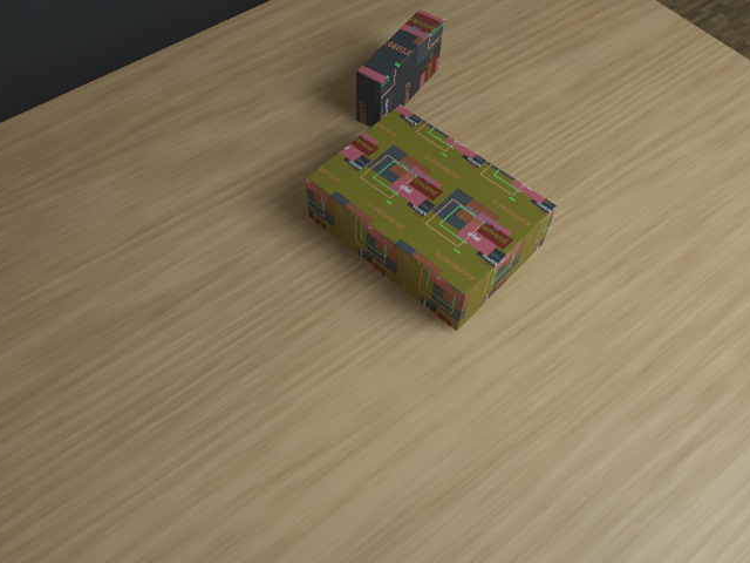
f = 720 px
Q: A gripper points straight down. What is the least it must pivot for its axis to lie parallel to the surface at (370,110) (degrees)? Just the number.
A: 0
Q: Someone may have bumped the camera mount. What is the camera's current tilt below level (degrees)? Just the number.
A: 57
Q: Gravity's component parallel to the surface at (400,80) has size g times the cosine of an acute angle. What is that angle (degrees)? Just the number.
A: 0
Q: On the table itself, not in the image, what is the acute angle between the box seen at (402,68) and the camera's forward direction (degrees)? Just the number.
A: 32
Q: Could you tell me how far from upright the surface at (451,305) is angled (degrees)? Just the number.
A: 0
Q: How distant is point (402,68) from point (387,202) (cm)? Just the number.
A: 14
